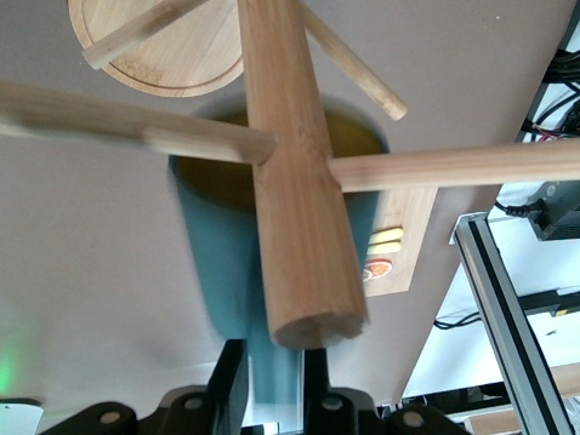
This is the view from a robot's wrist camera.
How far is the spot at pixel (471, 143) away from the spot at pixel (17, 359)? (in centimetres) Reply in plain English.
Straight-line distance, the spot at pixel (471, 143) to the spot at pixel (17, 359): 86.7 centimeters.
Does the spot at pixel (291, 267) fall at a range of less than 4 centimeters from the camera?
Nope
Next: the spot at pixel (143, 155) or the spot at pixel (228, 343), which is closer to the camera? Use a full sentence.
Between the spot at pixel (143, 155) and the spot at pixel (228, 343), the one more in the foreground is the spot at pixel (228, 343).
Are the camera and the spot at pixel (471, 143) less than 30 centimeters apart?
Nope
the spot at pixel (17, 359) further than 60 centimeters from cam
Yep
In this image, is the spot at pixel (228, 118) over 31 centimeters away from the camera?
Nope
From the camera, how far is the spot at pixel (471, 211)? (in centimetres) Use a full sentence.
From the lens, the spot at pixel (471, 211) is about 63.6 centimeters away.
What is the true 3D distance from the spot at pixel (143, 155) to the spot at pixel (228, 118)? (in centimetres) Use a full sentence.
The real-world distance between the spot at pixel (143, 155) and the spot at pixel (228, 118) is approximately 32.7 centimeters.
